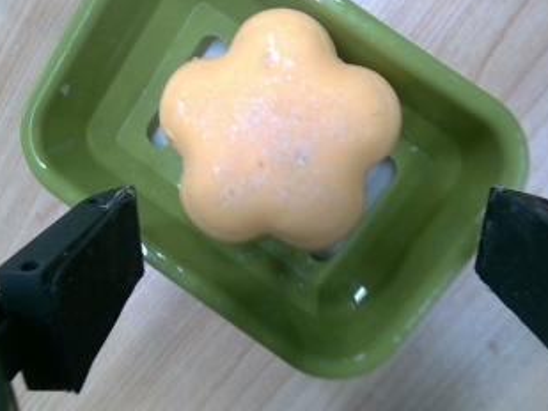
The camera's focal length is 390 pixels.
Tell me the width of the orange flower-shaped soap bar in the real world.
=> 5.9 cm
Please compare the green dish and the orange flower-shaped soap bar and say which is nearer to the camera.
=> the orange flower-shaped soap bar
